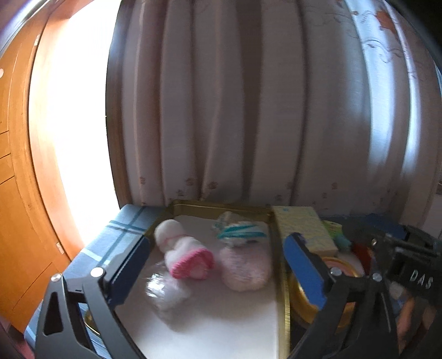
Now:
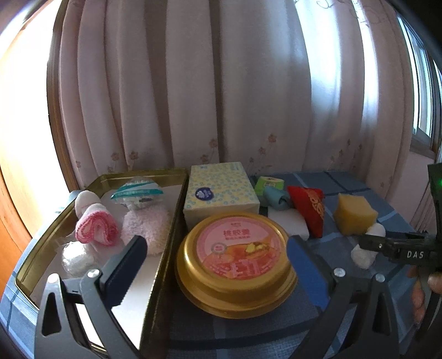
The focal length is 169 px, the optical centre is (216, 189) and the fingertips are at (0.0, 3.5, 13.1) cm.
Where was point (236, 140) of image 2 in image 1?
[307, 184]
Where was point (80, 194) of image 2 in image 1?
[165, 222]
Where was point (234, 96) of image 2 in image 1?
[313, 144]
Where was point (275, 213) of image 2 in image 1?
[342, 255]
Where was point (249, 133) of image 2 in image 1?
[318, 179]
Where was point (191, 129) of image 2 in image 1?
[274, 170]
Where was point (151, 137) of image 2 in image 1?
[233, 170]
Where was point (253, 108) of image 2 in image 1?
[326, 158]
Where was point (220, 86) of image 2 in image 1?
[303, 134]
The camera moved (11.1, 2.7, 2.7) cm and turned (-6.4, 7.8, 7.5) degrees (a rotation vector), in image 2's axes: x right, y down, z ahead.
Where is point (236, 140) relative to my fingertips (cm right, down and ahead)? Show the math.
In image 1: (307, 184)
Lens distortion: too large to triangulate
Estimated depth: about 33.5 cm
Right of the camera: about 4.2 cm
Down from the camera: about -10.0 cm
From the fingertips = (right, down, depth) - fingertips = (4.2, -10.0, 33.5) - (0.0, 3.5, 13.1) = (4.2, -13.5, 20.4) cm
Would the fingertips close on that exact spot? no
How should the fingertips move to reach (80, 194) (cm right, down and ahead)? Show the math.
In image 1: (165, 222)
Lens distortion: too large to triangulate
Estimated depth: about 19.9 cm
Right of the camera: about -21.0 cm
Down from the camera: about 0.9 cm
From the fingertips = (right, down, depth) - fingertips = (-21.0, 0.9, 19.9) - (0.0, 3.5, 13.1) = (-21.0, -2.6, 6.8) cm
Would the fingertips close on that exact spot? no
